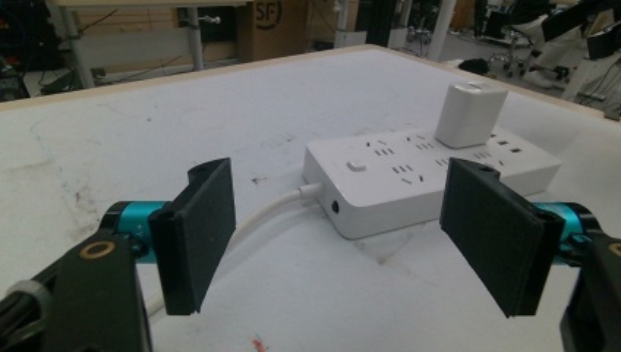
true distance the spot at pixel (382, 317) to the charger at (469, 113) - 17.9 cm.
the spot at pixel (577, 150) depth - 36.9 cm.
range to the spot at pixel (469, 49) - 340.1 cm.
